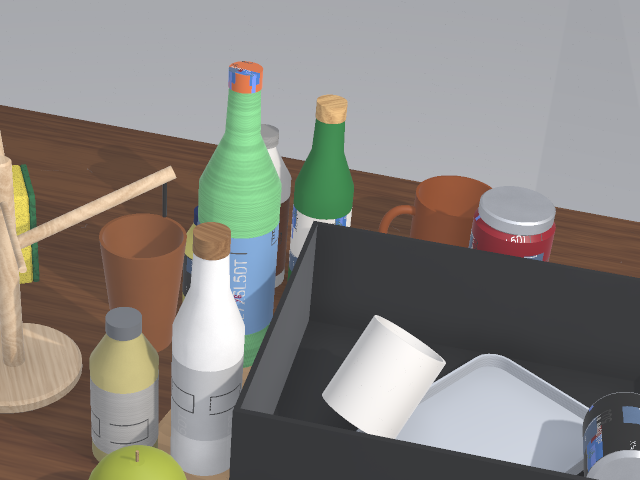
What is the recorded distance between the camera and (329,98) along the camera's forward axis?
1169 millimetres

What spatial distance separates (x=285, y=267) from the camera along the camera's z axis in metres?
1.331

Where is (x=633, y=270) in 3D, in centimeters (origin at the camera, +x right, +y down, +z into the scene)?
(36.0, 3.5, 138.1)

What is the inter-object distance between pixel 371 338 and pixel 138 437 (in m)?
0.218

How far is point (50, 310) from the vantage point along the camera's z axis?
4.035 ft

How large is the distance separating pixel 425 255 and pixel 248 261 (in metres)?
0.182

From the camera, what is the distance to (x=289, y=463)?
95.2 centimetres

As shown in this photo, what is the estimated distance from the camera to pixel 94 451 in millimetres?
1050

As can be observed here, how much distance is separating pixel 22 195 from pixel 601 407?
0.552 meters

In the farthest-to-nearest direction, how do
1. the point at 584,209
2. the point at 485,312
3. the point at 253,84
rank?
the point at 584,209, the point at 485,312, the point at 253,84

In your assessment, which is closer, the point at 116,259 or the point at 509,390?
the point at 116,259

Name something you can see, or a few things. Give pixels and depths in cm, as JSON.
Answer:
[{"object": "mug", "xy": [383, 379], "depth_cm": 103.9}]

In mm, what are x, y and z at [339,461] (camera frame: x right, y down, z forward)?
(15, 173, 941)

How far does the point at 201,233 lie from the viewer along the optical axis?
943 mm

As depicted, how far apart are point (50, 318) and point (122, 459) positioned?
311mm

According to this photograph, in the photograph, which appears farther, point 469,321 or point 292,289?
point 469,321

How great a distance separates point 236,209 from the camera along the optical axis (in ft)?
3.531

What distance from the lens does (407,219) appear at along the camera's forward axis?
143.9 centimetres
